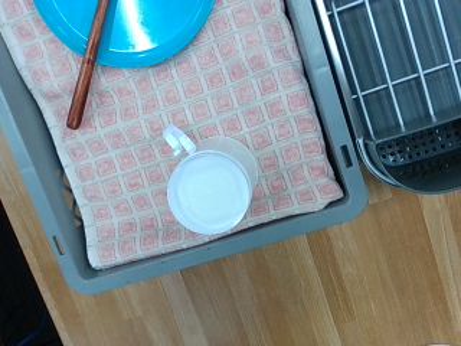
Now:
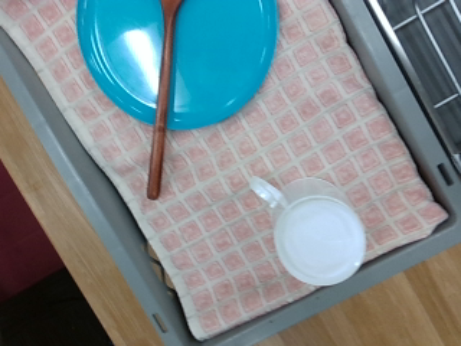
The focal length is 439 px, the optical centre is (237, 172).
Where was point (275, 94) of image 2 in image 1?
[208, 50]
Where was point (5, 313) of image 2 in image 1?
out of view
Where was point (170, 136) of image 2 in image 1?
[101, 71]
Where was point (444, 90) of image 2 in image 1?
[377, 78]
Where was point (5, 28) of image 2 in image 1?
out of view
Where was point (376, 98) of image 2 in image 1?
[302, 73]
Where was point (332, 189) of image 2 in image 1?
[241, 151]
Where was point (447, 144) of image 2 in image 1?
[354, 129]
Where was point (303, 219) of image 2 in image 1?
[199, 171]
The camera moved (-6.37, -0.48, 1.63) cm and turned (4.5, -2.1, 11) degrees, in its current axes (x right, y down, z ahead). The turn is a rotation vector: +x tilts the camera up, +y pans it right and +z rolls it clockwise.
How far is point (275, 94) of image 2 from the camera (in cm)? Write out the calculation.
Same point in image 1: (208, 50)
Lens distortion: small
With the camera's turn undone = (208, 50) rotated by (-4.5, 2.1, -11) degrees = (205, 93)
Disparity in x = 205 - 275 = -70 px
Pixels from centre = 205 - 237 = -32 px
Depth = (focal length × move right - pixels from centre × move ahead) / disparity = (439 × (-6.37) - (-32) × 1.63) / (-70) = (-2796.43 - (-52.16)) / (-70) = -2744.27 / (-70) = 39.2 cm
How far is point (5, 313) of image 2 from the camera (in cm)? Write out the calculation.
Same point in image 1: out of view, so can't triangulate
Depth ≈ 128.2 cm
